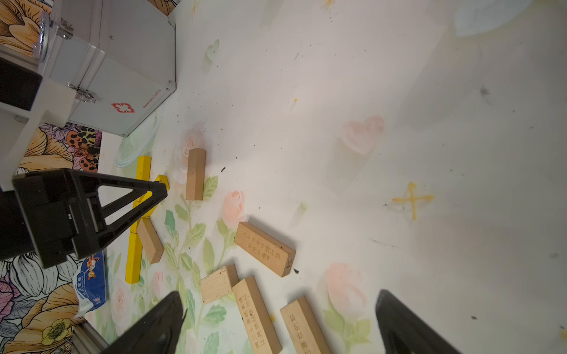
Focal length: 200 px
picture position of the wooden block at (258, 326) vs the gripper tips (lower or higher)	lower
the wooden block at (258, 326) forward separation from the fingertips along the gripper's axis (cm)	6.1
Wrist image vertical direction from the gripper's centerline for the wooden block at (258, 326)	down
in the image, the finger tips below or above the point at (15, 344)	above
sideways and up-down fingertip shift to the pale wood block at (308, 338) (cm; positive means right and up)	(2.6, -10.5)
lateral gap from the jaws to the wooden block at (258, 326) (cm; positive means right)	-2.1
